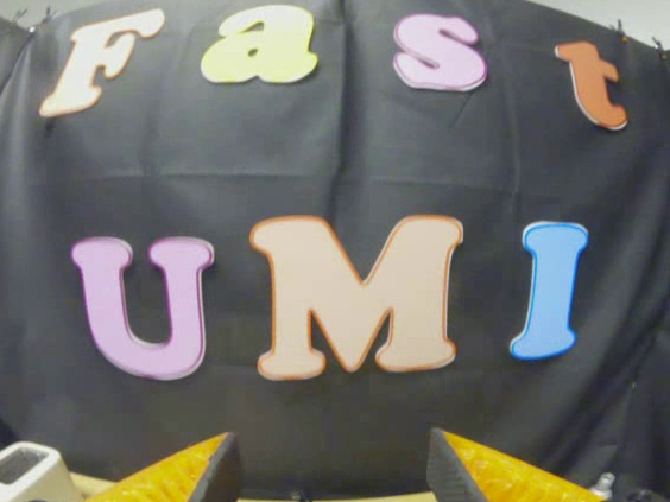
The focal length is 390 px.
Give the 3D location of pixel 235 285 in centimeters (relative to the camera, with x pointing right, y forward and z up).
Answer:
(-16.5, 63.1, -6.4)

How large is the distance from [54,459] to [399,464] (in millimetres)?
656

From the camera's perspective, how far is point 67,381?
0.614m

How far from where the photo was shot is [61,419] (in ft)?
1.997

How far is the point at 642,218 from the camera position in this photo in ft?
2.215

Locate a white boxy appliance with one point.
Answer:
(20, 476)

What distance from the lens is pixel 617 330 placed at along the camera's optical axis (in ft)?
2.174

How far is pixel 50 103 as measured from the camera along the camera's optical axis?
2.069ft

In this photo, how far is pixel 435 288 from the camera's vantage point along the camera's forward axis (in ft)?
2.114

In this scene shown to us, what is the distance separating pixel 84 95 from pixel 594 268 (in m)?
1.138

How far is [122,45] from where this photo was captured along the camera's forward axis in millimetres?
641

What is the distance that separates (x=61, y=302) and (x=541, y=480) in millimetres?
805

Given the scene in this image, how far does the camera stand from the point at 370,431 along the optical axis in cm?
64.3

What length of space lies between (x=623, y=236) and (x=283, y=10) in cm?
90.2

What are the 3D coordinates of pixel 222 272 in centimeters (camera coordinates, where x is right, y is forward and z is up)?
(-18.7, 63.1, -3.9)
